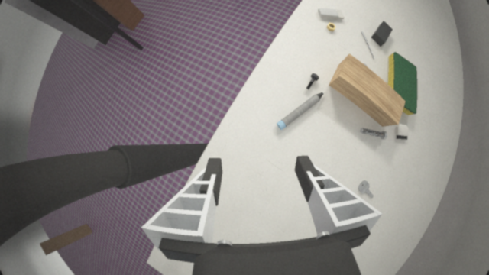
Input: The nut: how far above or below the gripper axis, as the wrist camera sees it?
Output: Up: 0.145 meters.
Input: With depth held fixed, what translation aligns the gripper with the key?
Output: Right: 0.208 meters, then down: 0.126 meters.
Input: What is the remaining forward travel for the fingers to reach the drill bit?
Output: 0.213 meters.
Input: pointing at the block @ x=367, y=92: required horizontal and vertical move
Output: Right: 0.179 meters, then up: 0.034 meters.
